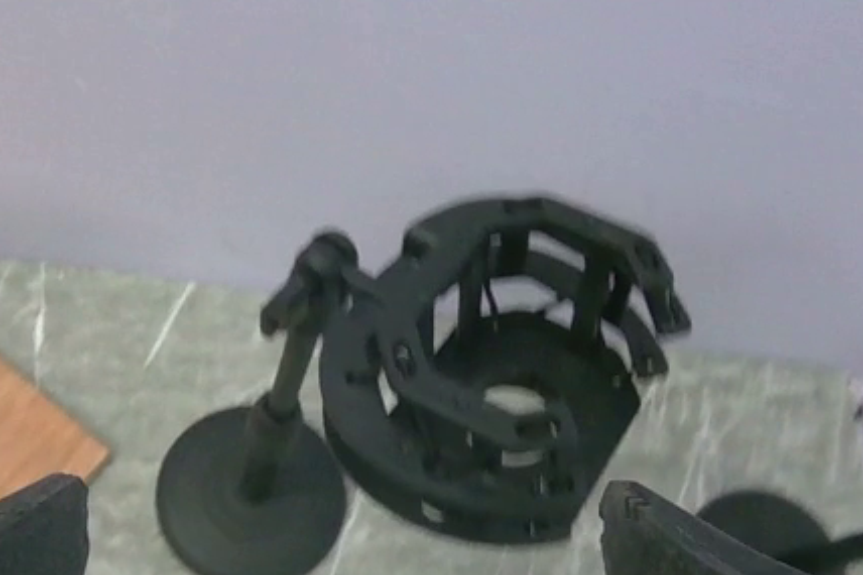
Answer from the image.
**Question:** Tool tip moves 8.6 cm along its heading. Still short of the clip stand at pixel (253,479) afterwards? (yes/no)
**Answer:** yes

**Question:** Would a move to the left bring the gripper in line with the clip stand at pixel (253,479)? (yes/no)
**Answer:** yes

